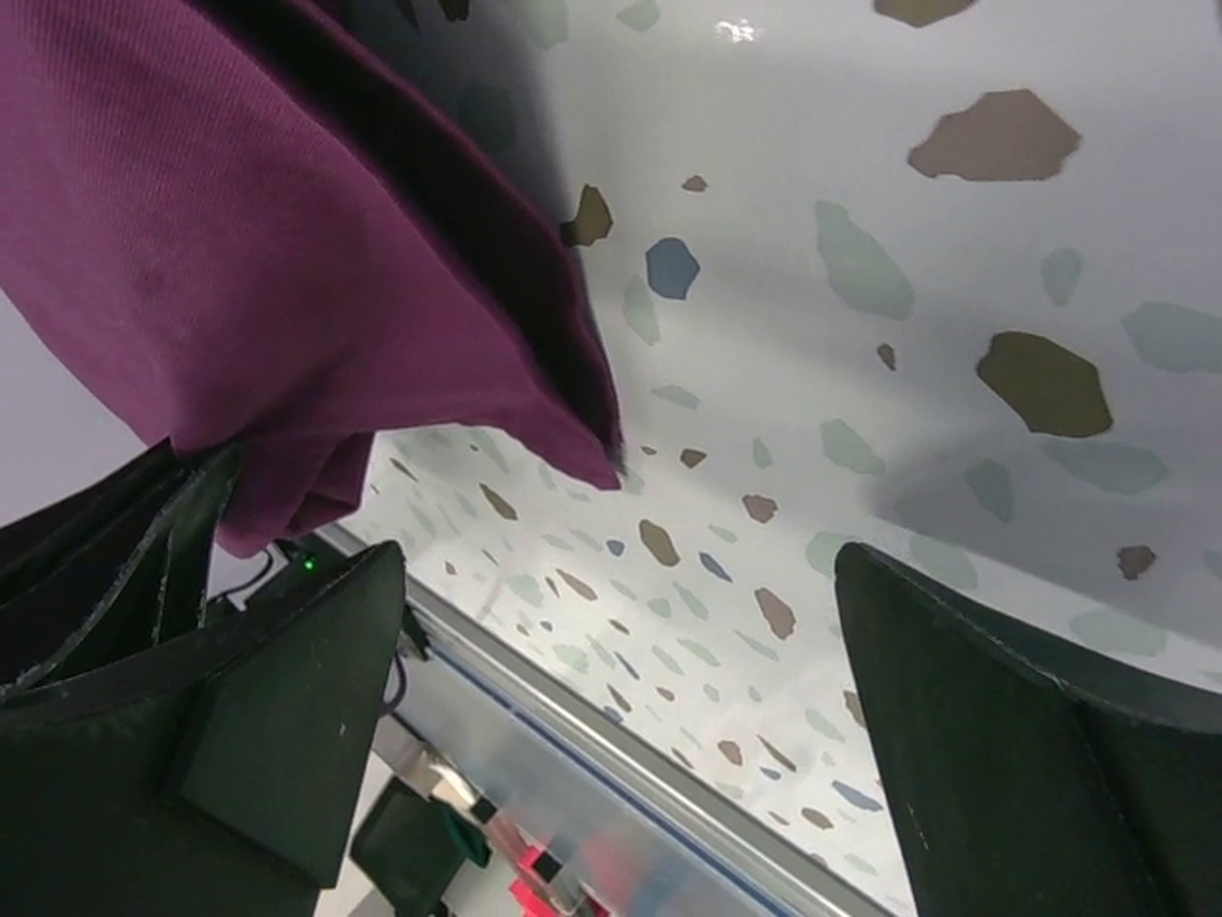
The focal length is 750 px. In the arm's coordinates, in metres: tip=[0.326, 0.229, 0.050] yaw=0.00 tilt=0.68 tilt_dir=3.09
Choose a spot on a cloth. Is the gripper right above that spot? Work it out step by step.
Cloth: at (214, 256)
Where the gripper would land: (737, 441)
Error right in the picture ≈ -0.105 m
Error up in the picture ≈ 0.034 m
Picture right, in the arm's axes = (cos(yaw), sin(yaw)) = (cos(0.00), sin(0.00)) = (1.000, 0.000)
Picture up, in the arm's axes = (-sin(yaw), cos(yaw)) = (0.000, 1.000)
Move = error right * picture right + error up * picture up = -0.105 * (1.000, 0.000) + 0.034 * (0.000, 1.000) = (-0.105, 0.034) m
Goal = tip + move = (0.326, 0.229) + (-0.105, 0.034) = (0.221, 0.263) m
Length of the move = sqrt((-0.105)^2 + 0.034^2) = 0.110 m
Lined up (within 0.02 m)? 0.110 >= 0.02, so no
